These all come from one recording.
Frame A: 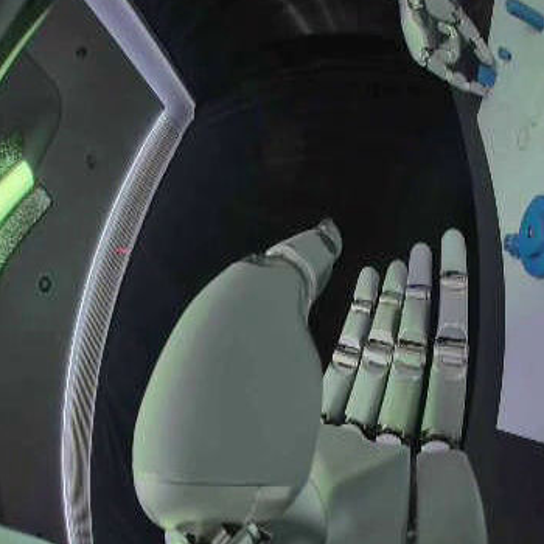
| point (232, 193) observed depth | 34.8 inches |
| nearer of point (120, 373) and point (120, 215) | Point (120, 373) |
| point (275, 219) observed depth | 28.4 inches |
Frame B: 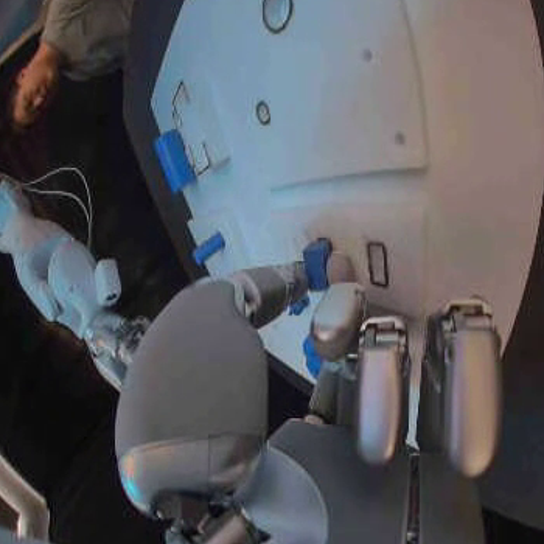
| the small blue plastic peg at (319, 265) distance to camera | 4.9 inches |
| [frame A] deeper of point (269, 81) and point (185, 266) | Point (269, 81) |
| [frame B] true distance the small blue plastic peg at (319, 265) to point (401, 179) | 2.4 inches |
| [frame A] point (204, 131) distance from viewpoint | 50.4 inches |
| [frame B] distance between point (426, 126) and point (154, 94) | 12.7 inches |
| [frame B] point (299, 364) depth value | 11.4 inches |
